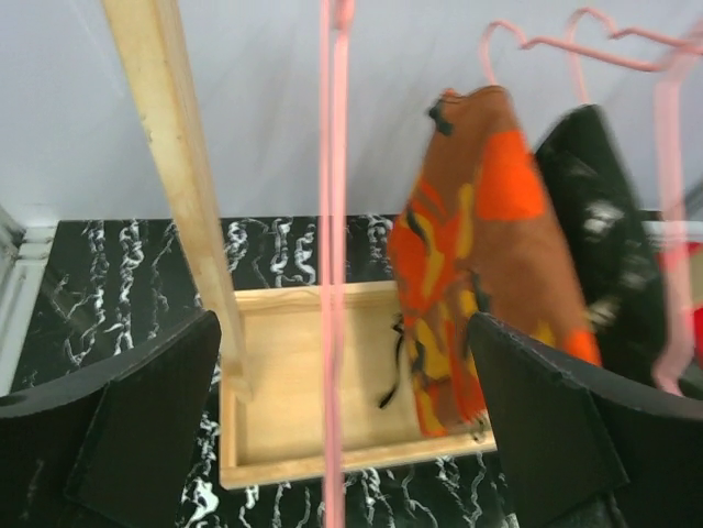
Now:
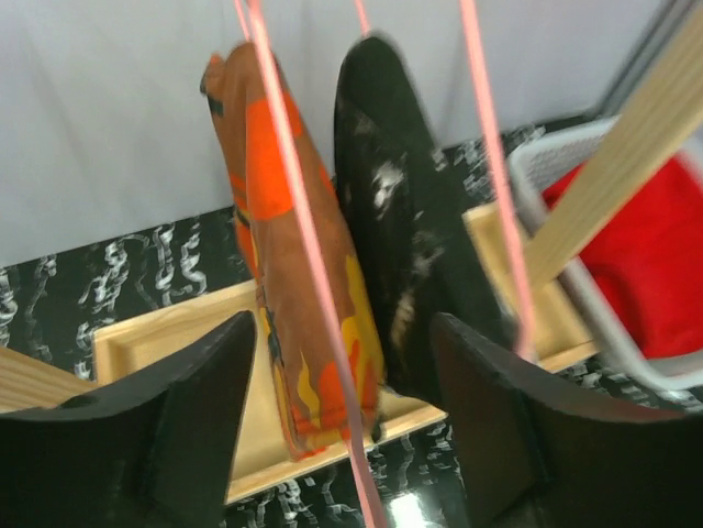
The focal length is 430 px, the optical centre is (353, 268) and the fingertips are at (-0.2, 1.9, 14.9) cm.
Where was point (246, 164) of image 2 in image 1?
[478, 177]
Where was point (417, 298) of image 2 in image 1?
[624, 307]
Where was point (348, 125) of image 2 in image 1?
[561, 168]
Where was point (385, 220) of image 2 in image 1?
[601, 243]
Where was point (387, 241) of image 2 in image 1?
[597, 258]
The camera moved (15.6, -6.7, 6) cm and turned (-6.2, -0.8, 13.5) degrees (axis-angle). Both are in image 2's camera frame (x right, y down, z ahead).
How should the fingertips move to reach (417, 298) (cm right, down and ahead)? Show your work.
Same point in image 1: (624, 307)
Lens distortion: small
Corrected for the turn = (624, 307) rotated by (6.2, 0.8, -13.5) degrees = (630, 195)
Shift in x = 630 - 417 = 213 px
Pixels from centre = 630 - 353 = 277 px
Depth = (focal length * move right - pixels from centre * move ahead) / shift = (430 * 15.6 - 277 * 6) / 213 = (6708 - 1662) / 213 = 5046 / 213 = 23.7 cm
Right of the camera = (x - centre x) * depth / focal length = (417 - 353) * 23.7 / 430 = 3.5 cm
Down from the camera = (y - centre y) * depth / focal length = (298 - 268) * 23.7 / 430 = 1.7 cm
From the fingertips = (right, down, depth) - fingertips = (3.5, 1.7, 23.7) - (-0.2, 1.9, 14.9) = (3.7, -0.2, 8.8) cm
Between the fingers? no
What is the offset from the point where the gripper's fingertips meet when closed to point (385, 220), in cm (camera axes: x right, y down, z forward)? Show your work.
Same point in image 1: (601, 243)
Lens distortion: small
Corrected for the turn = (601, 243) rotated by (6.2, 0.8, -13.5) degrees = (595, 136)
Shift in x = 595 - 385 = 210 px
Pixels from centre = 595 - 353 = 242 px
Depth = (focal length * move right - pixels from centre * move ahead) / shift = (430 * 15.6 - 242 * 6) / 210 = (6708 - 1452) / 210 = 5256 / 210 = 25.0 cm
Right of the camera = (x - centre x) * depth / focal length = (385 - 353) * 25.0 / 430 = 1.9 cm
Down from the camera = (y - centre y) * depth / focal length = (220 - 268) * 25.0 / 430 = -2.8 cm
From the fingertips = (right, down, depth) - fingertips = (1.9, -2.8, 25.0) - (-0.2, 1.9, 14.9) = (2.1, -4.7, 10.1) cm
Between the fingers? no
